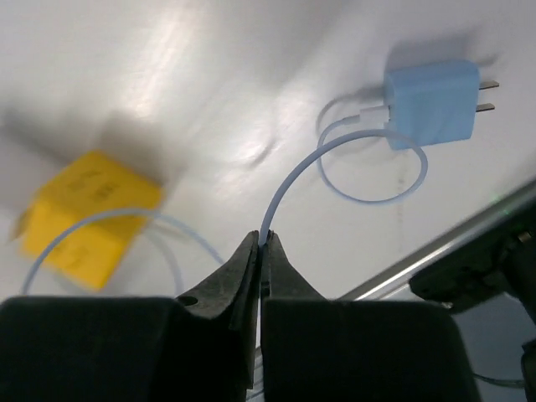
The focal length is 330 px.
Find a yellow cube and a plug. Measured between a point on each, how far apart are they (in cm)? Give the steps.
Yellow cube: pixel (95, 184), depth ≈ 20.8 cm
Plug: pixel (430, 98), depth ≈ 17.5 cm
Offset in the image plane ≈ 20.2 cm
Depth offset = 20.8 - 17.5 = 3.3 cm
Straight-line distance = √(offset in the image plane² + depth offset²) = √(20.2² + 3.3²) = 20.5 cm
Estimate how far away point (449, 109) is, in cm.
17.8
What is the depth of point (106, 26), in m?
0.18
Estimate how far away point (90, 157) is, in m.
0.22
